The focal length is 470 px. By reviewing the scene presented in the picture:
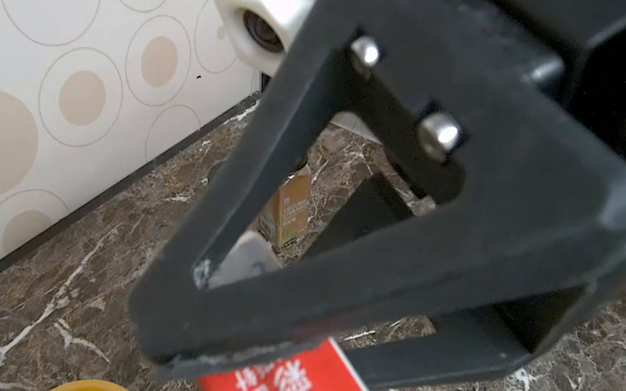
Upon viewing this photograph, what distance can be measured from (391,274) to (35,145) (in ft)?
1.665

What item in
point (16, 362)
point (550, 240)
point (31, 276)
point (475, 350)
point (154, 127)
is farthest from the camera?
point (154, 127)

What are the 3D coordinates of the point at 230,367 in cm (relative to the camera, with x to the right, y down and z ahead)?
(-1.5, 2.9, 8.1)

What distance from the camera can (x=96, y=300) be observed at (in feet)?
1.379

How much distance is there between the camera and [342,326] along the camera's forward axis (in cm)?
7.8

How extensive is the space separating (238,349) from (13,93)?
46.5cm

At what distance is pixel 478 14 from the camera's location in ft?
0.269

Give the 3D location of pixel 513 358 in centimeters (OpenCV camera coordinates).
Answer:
(5.2, 4.1, 12.9)

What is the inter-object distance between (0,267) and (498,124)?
512mm

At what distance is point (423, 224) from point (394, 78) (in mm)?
26

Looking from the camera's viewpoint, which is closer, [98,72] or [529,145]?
[529,145]

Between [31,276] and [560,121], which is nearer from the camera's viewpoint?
[560,121]

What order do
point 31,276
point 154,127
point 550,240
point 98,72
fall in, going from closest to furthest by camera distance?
point 550,240 → point 31,276 → point 98,72 → point 154,127

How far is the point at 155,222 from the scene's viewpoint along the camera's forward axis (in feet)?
1.649

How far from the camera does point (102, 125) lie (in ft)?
1.745

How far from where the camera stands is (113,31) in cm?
50.3

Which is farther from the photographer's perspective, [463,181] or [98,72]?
[98,72]

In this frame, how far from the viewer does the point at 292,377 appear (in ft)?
0.261

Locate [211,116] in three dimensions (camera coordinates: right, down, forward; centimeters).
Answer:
(-15.6, -11.0, 69.1)

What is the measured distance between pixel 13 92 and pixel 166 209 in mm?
189

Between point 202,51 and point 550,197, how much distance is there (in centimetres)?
62.3

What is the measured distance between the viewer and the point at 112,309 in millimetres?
416

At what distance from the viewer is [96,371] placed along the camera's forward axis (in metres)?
0.371
